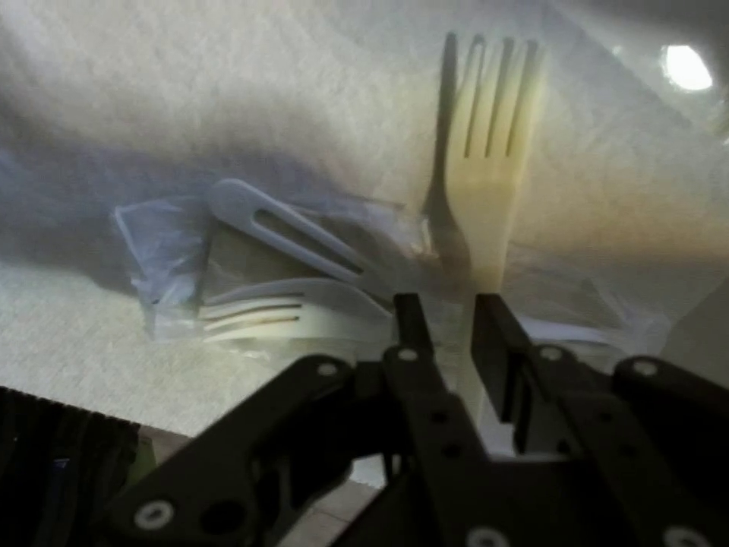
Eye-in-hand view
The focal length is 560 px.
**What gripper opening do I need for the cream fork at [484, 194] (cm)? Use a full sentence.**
In reality, the cream fork at [484, 194] is 2.1 cm wide.

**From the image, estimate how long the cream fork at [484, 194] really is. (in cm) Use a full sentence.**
Taking its longest dimension, the cream fork at [484, 194] measures about 5.2 cm.

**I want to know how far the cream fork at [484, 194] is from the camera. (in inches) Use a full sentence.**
Relative to the camera, the cream fork at [484, 194] sits at a depth of 5.7 in.

